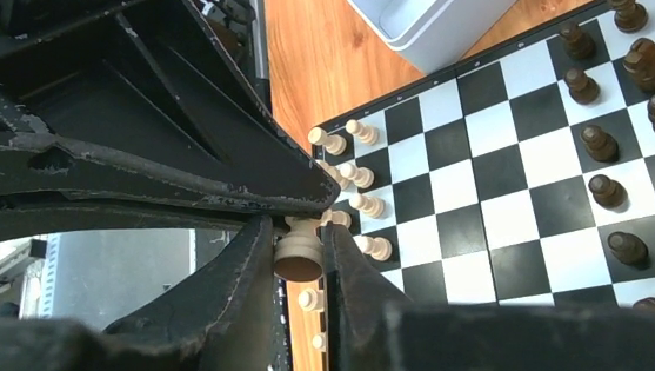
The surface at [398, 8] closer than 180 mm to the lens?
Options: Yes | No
No
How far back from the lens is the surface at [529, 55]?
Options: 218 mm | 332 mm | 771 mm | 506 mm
332 mm
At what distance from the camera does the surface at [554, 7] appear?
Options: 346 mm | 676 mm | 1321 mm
346 mm
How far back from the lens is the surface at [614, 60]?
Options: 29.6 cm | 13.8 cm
29.6 cm
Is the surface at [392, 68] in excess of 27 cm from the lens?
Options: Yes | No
Yes
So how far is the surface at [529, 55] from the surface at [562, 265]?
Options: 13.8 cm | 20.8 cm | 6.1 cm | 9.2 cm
13.8 cm
